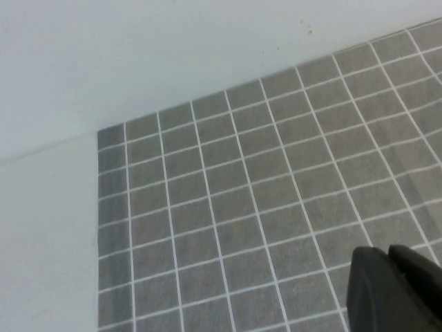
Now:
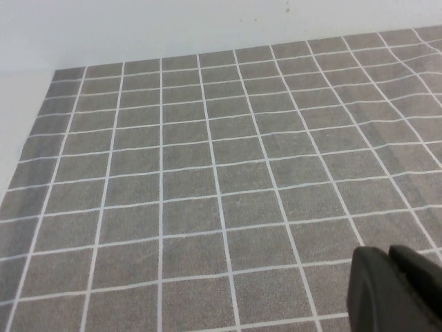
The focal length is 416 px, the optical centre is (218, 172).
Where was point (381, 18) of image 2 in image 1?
[410, 15]
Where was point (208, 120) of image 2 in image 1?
[251, 186]
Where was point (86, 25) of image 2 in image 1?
[117, 90]
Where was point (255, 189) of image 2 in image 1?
[306, 276]
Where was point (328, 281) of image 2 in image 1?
out of view
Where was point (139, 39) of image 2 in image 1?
[168, 89]
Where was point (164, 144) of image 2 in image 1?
[216, 225]
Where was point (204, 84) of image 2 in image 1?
[239, 134]
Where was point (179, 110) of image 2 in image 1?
[222, 176]
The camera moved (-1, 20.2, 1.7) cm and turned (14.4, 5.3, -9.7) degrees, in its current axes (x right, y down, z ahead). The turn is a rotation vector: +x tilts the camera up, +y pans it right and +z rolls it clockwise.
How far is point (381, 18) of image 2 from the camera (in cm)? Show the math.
Match in image 1: (410, 15)
Lens distortion: small
Corrected for the turn = (410, 15) rotated by (-14.4, -5.3, 9.7) degrees = (370, 157)
Shift in y = 157 - 18 = 139 px
Pixels from centre = 157 - 172 = -15 px
Depth = (focal length * move down - pixels from centre * move ahead) / shift = (416 * 20.2 - (-15) * 1.7) / 139 = (8403.2 - (-25.5)) / 139 = 8428.7 / 139 = 60.6 cm
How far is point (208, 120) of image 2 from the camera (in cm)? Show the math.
Match in image 1: (251, 186)
Lens distortion: small
Corrected for the turn = (251, 186) rotated by (-14.4, -5.3, 9.7) degrees = (201, 296)
Shift in y = 296 - 120 = 176 px
Pixels from centre = 296 - 172 = 124 px
Depth = (focal length * move down - pixels from centre * move ahead) / shift = (416 * 20.2 - 124 * 1.7) / 176 = (8403.2 - 210.8) / 176 = 8192.4 / 176 = 46.5 cm
